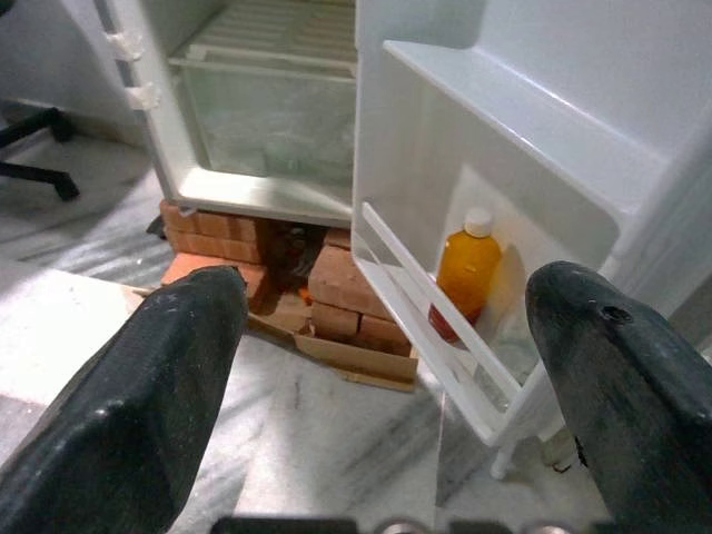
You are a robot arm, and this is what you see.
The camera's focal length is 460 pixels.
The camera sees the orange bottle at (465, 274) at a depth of 19.6 in.
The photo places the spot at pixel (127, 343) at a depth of 2.5 in.
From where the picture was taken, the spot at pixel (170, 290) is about 3.1 in away.
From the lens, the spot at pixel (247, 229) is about 35.0 in away.
